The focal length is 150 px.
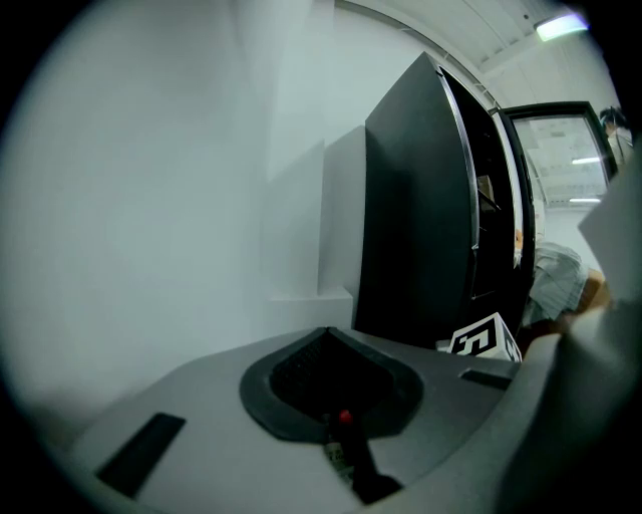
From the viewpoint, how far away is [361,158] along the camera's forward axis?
0.50 m

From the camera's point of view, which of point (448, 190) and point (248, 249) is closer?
point (448, 190)

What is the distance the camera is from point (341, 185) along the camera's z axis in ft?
1.61

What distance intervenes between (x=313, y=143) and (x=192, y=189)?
365 millimetres

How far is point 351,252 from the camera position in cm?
52.3

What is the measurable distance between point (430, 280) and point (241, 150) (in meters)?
0.56

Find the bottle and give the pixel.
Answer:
(339,460)

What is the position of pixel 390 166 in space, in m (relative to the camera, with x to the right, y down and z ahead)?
(0.189, -0.253, 0.372)

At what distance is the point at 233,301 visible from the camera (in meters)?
0.37

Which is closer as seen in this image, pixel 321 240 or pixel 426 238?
pixel 426 238

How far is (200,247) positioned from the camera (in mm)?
332

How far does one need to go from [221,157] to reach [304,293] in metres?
0.45

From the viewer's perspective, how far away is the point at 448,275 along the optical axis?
0.729 ft

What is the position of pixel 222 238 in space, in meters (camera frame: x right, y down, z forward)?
(-0.263, -0.044, 0.348)

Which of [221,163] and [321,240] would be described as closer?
[221,163]

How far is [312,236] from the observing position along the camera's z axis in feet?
1.35

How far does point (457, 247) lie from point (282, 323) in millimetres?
445

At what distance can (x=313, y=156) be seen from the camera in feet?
1.28
